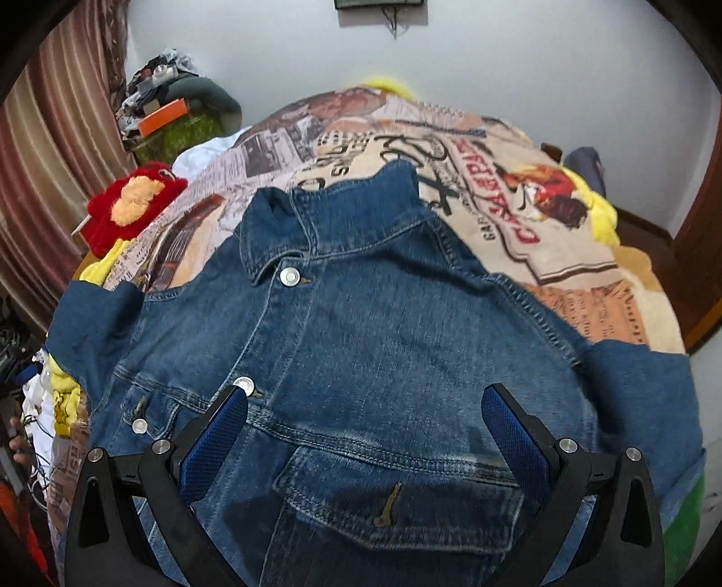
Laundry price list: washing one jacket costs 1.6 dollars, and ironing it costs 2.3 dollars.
distance the newspaper-print bed cover near x=519, y=190 and the point at x=382, y=297
about 28.6 cm

How far from the camera would you say the point at x=382, y=297 is?
about 20.8 cm

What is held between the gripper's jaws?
Nothing, the jaws are open and apart

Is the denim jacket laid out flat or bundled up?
Laid out flat

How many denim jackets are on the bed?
One

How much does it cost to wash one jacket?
Washing one jacket costs 1.6 dollars.

